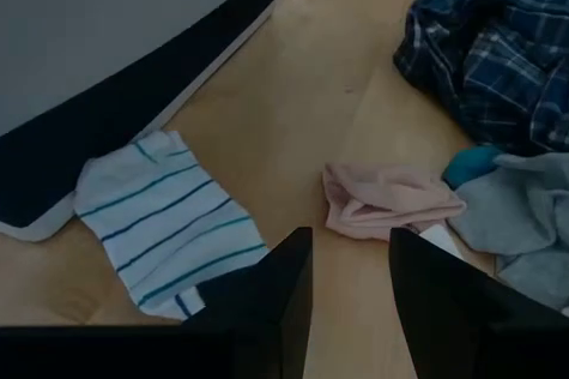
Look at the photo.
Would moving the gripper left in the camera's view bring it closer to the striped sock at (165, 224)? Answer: Yes.
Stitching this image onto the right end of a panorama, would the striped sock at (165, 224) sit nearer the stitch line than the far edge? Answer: Yes.
